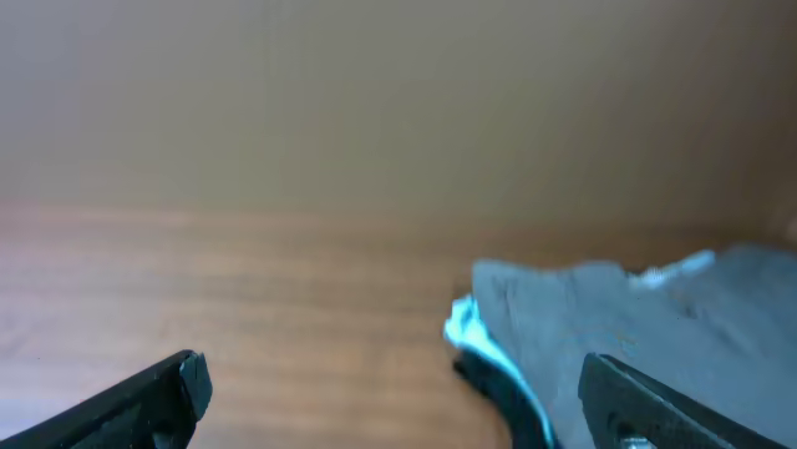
tool tip to the grey garment located at [704, 331] ... 37.9 cm
